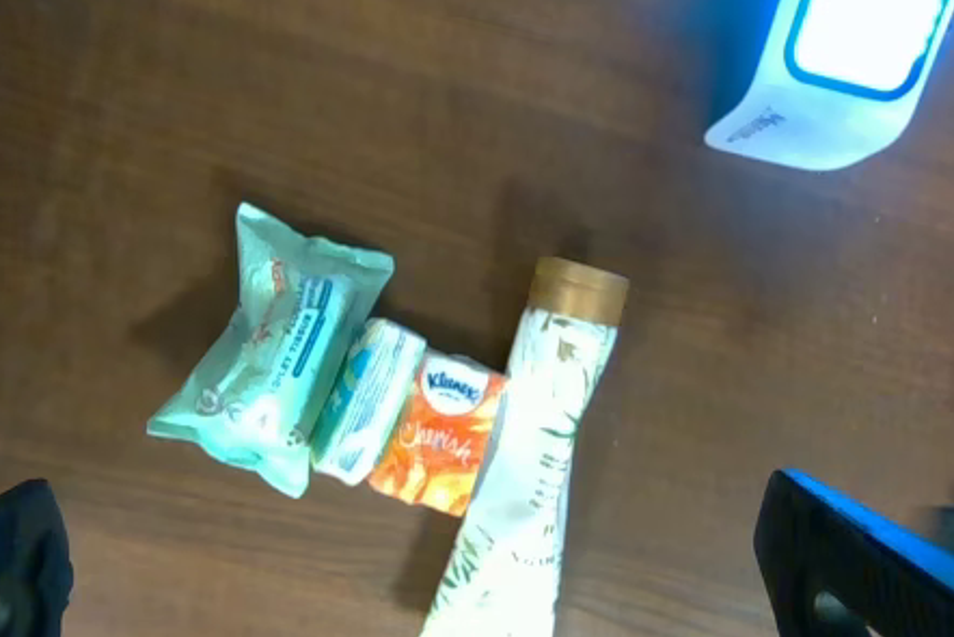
Between saying the mint wipes pack located at [244, 409] is on the photo's right and saying it is on the photo's left, which is the mistake, the first or the second?
1) the first
2) the second
1
If the two objects switched spots, which would shift right in the camera's view, the orange Kleenex pack located at [437, 450] or the mint wipes pack located at [244, 409]?
1) the orange Kleenex pack
2) the mint wipes pack
2
